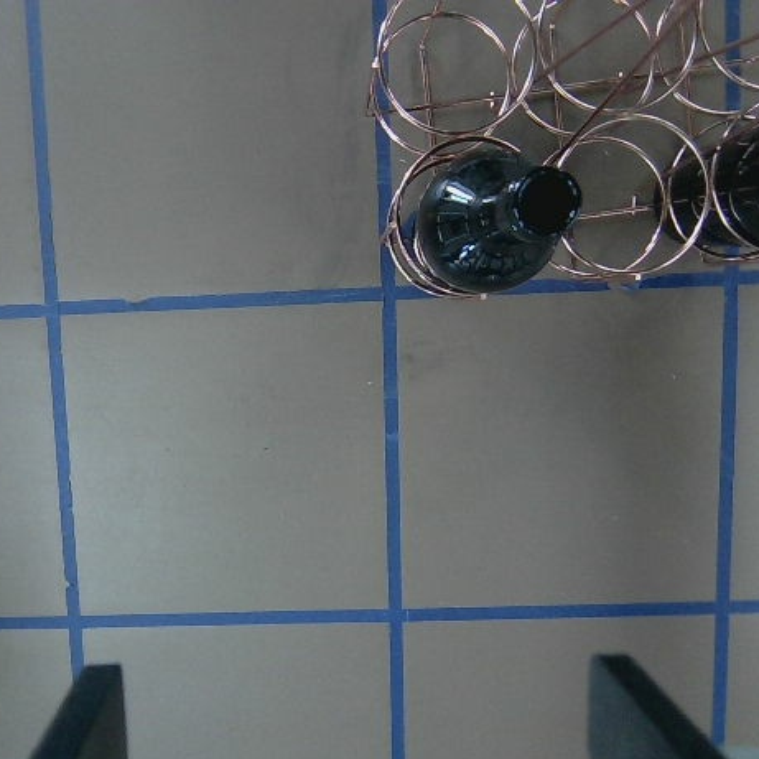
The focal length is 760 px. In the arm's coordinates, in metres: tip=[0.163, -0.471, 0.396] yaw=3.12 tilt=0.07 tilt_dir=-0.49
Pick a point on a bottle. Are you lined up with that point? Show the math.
Bottle: at (473, 221)
Going straight down, the gripper lands at: (347, 440)
Error right in the image ≈ 0.061 m
Error up in the image ≈ 0.128 m
Image right, in the arm's axes = (cos(yaw), sin(yaw)) = (cos(3.12), sin(3.12)) = (-1.000, 0.022)
Image up, in the arm's axes = (-sin(yaw), cos(yaw)) = (-0.022, -1.000)
Move = error right · image right + error up · image up = 0.061 · (-1.000, 0.022) + 0.128 · (-0.022, -1.000) = (-0.064, -0.127) m
Goal = tip + move = (0.163, -0.471) + (-0.064, -0.127) = (0.099, -0.598) m
Distance to move = √((-0.064)² + (-0.127)²) = 0.142 m
Lined up (within 0.02 m)? 0.142 ≥ 0.02, so no
